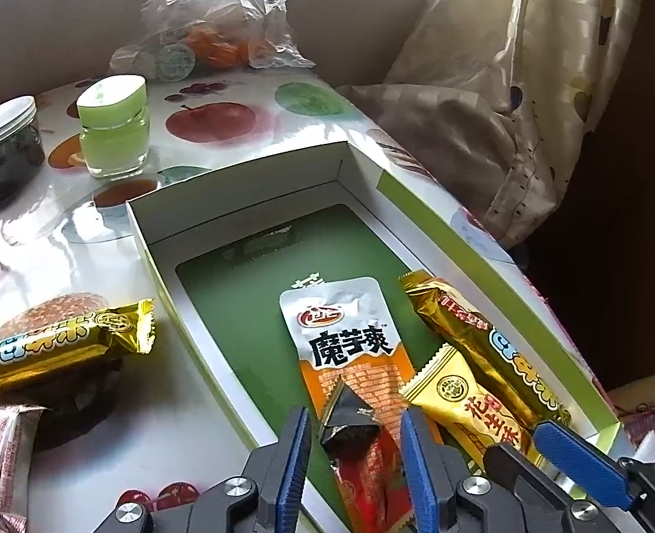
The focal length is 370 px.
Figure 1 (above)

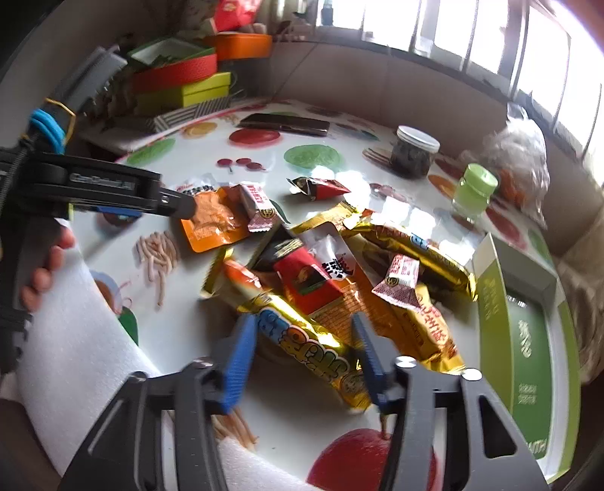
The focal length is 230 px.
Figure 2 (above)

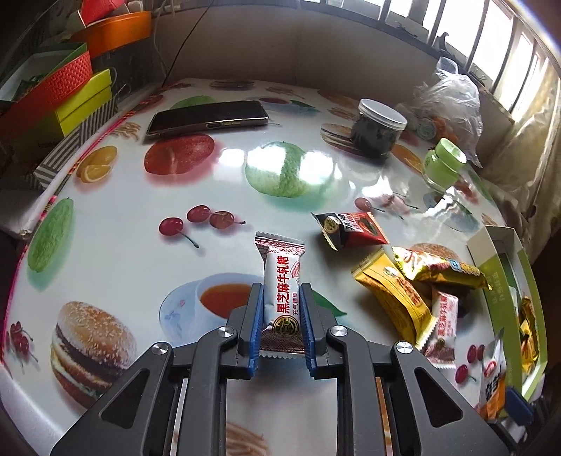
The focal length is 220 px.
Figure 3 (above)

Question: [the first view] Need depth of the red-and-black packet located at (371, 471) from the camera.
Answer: 112 millimetres.

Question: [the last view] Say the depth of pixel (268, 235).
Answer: 138 millimetres.

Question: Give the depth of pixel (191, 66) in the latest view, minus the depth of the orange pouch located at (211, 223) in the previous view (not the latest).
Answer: 162 millimetres.

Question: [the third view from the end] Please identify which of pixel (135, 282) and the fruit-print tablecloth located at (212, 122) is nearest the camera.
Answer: Pixel (135, 282).

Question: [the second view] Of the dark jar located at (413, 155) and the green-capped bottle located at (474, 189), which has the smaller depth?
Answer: The green-capped bottle.

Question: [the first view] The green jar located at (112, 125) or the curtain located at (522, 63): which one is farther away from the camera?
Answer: The curtain.

